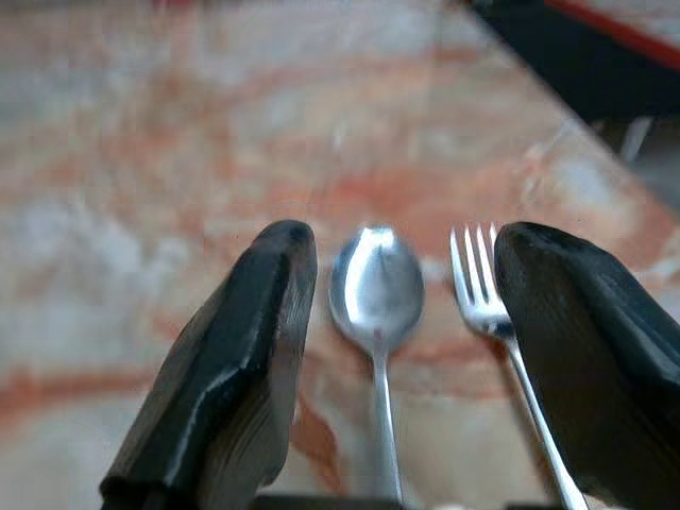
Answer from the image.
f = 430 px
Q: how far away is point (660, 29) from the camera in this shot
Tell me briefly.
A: Roughly 51.9 cm from the viewpoint.
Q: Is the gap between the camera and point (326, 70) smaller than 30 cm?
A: no
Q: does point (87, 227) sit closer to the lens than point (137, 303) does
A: no
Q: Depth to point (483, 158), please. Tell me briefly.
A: 29.3 cm.
